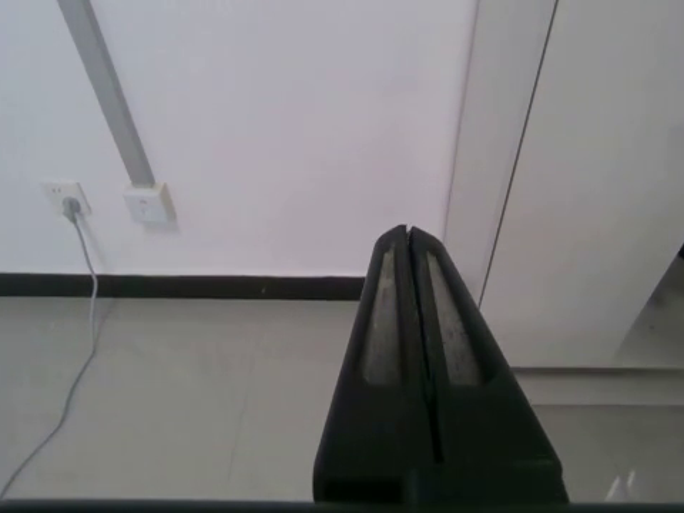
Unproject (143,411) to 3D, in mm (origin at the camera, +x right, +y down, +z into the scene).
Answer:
(-375, 292, 877)

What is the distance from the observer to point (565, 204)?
1.758 feet

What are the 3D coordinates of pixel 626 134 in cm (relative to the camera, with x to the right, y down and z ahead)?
(30.6, -13.1, 47.4)

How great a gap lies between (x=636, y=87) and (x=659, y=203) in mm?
166

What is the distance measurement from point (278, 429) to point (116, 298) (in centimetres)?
49.2

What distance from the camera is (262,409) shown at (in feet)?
2.86

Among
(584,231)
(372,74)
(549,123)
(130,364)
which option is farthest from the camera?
(130,364)

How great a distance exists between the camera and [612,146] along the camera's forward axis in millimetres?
483

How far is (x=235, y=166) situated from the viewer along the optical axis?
0.83 meters

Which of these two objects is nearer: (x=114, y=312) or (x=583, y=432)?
(x=583, y=432)

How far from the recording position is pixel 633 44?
0.41m

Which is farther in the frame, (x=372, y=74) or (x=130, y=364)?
(x=130, y=364)

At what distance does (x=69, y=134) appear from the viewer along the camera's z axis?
2.645 feet

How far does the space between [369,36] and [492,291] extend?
0.42 meters

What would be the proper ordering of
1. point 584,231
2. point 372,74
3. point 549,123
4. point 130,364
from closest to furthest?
point 549,123
point 584,231
point 372,74
point 130,364

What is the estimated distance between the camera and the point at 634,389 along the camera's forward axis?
87.3 cm

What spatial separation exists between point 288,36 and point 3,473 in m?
0.87

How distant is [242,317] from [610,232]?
0.73 m

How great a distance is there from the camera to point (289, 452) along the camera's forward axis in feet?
2.69

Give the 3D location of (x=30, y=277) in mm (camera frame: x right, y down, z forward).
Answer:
(-672, 45, 1018)

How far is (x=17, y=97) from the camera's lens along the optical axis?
30.26 inches

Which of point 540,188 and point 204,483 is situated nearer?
point 540,188

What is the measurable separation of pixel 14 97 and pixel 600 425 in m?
1.18
